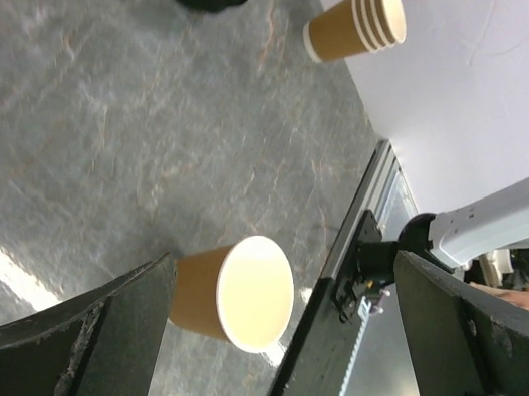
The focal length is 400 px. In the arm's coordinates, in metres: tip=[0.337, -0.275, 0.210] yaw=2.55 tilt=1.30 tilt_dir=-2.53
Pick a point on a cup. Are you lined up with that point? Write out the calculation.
Cup: at (234, 289)
Spot straight below the gripper: (55, 282)
Gap right in the picture ≈ 0.086 m
Gap up in the picture ≈ -0.005 m
Picture right, in the arm's axes = (cos(yaw), sin(yaw)) = (cos(2.55), sin(2.55)) = (-0.830, 0.558)
Picture up, in the arm's axes = (-sin(yaw), cos(yaw)) = (-0.558, -0.830)
Move = gap right * picture right + gap up * picture up = 0.086 * (-0.830, 0.558) + (-0.005) * (-0.558, -0.830) = (-0.069, 0.052) m
New position = tip + move = (0.337, -0.275) + (-0.069, 0.052) = (0.268, -0.223) m
Length of the move = sqrt((-0.069)^2 + 0.052^2) = 0.086 m
Lined up (within 0.02 m)? 0.086 >= 0.02, so no
